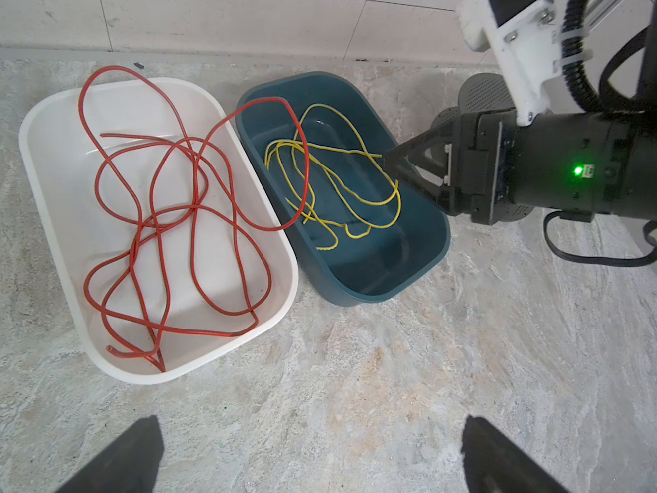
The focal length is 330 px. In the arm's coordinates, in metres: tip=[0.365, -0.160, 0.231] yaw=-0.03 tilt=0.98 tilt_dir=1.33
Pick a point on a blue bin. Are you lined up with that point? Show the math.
Blue bin: pixel (362, 271)
Going straight down, the gripper lands at: (228, 433)
Offset right in the image ≈ 0.131 m
Offset up in the image ≈ 0.148 m
Image right, in the arm's axes = (cos(yaw), sin(yaw)) = (cos(-0.03), sin(-0.03)) = (1.000, -0.030)
Image up, in the arm's axes = (-sin(yaw), cos(yaw)) = (0.030, 1.000)
Move = offset right · image right + offset up · image up = 0.131 · (1.000, -0.030) + 0.148 · (0.030, 1.000) = (0.135, 0.144) m
Target = tip + move = (0.365, -0.160) + (0.135, 0.144) = (0.500, -0.016) m
Length of the move = √(0.135² + 0.144²) = 0.197 m
Lined up (within 0.02 m)? 0.197 ≥ 0.02, so no
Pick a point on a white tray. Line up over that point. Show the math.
White tray: pixel (89, 237)
Going straight down, the gripper lands at: (228, 433)
Offset right in the image ≈ -0.137 m
Offset up in the image ≈ 0.145 m
Image right, in the arm's axes = (cos(yaw), sin(yaw)) = (cos(-0.03), sin(-0.03)) = (1.000, -0.030)
Image up, in the arm's axes = (-sin(yaw), cos(yaw)) = (0.030, 1.000)
Move = offset right · image right + offset up · image up = -0.137 · (1.000, -0.030) + 0.145 · (0.030, 1.000) = (-0.133, 0.149) m
Target = tip + move = (0.365, -0.160) + (-0.133, 0.149) = (0.232, -0.011) m
Length of the move = √((-0.133)² + 0.149²) = 0.200 m
Lined up before the move (within 0.02 m)? 0.200 ≥ 0.02, so no
